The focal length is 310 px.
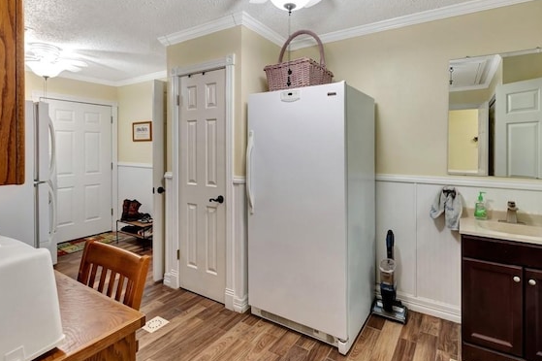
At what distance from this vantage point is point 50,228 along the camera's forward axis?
3.25 m

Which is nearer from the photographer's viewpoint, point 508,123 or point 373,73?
point 508,123

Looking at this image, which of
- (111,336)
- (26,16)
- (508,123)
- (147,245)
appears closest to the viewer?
(111,336)

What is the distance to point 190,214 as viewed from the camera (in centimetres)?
283

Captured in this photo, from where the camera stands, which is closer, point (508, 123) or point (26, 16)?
point (508, 123)

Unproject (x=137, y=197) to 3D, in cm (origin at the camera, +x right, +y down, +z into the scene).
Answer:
(-200, 26, 470)

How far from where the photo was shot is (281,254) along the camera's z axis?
2215 millimetres

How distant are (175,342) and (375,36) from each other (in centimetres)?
278

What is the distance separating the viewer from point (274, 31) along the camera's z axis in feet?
8.86

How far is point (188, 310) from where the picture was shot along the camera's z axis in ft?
8.39

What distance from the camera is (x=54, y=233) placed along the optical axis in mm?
3363

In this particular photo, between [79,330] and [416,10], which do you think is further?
[416,10]

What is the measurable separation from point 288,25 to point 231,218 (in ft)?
5.44

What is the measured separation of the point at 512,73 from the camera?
2.08 metres

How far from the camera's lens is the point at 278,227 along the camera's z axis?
2.22 meters

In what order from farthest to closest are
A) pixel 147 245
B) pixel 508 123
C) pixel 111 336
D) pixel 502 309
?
pixel 147 245, pixel 508 123, pixel 502 309, pixel 111 336

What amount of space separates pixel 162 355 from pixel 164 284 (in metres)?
1.10

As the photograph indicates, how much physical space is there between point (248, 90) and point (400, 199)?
4.99 ft

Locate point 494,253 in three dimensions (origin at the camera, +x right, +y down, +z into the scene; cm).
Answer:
(128, 42, 173)

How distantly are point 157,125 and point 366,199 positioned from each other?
206cm

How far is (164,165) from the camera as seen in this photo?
3.08 meters

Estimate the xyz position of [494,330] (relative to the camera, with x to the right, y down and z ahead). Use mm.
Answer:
(1288, 865, 1737)

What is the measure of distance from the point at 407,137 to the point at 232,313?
78.6 inches
